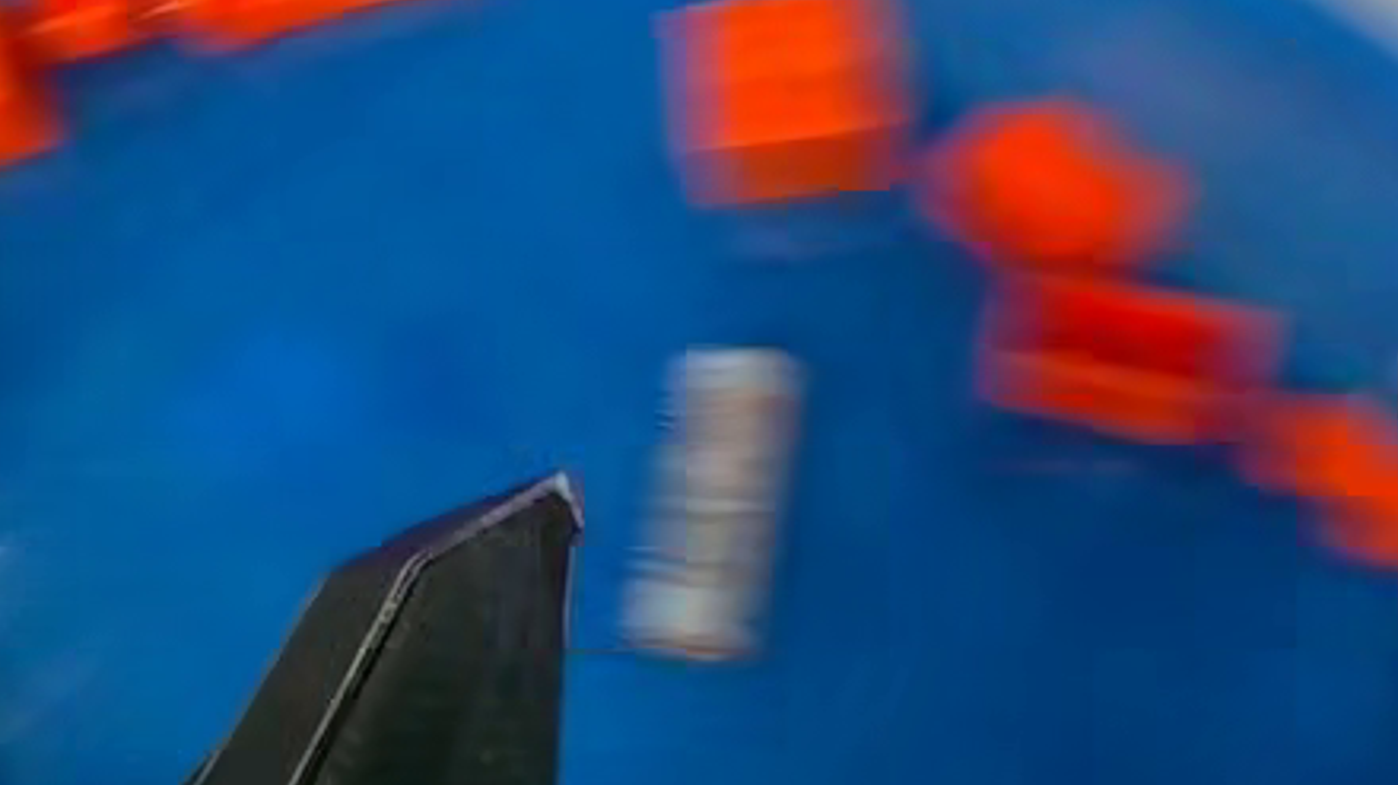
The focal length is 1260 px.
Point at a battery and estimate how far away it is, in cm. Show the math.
Position in the image: (713, 500)
Edges: (685, 660), (743, 347)
Span in the image = √((743 − 685)² + (660 − 347)²) = 318 px
True span ≈ 4.8 cm
Distance = focal length × true span / span in the image = 1260 × 4.8 / 318 = 19.0 cm
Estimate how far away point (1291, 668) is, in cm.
17.8
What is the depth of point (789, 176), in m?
0.199
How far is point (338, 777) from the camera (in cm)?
6.6
